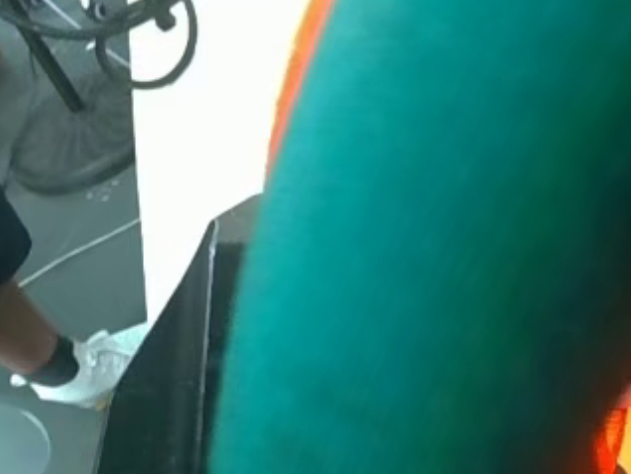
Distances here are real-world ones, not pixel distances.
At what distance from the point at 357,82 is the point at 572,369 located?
0.086ft

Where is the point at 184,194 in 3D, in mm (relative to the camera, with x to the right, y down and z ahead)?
(-70, -23, 412)

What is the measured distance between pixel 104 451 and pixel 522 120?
4.1 cm

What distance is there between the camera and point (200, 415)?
0.066 metres

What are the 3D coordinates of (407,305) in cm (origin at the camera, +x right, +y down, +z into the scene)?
(0.6, 0.5, 5.8)

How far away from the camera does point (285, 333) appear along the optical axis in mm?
61

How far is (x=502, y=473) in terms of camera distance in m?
0.059

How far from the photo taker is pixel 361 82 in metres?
0.057

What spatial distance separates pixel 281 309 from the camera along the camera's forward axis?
0.062 m

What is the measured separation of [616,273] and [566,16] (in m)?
0.019

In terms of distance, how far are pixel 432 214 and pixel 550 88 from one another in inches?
0.46

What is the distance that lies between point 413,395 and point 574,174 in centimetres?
1.9

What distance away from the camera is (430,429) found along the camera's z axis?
0.191 feet

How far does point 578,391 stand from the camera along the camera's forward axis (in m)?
0.060

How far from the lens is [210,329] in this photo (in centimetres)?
7.3

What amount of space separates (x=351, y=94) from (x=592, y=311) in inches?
0.93

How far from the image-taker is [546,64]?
0.054 meters

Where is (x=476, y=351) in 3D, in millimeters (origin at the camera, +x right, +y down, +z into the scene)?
(11, 8, 58)
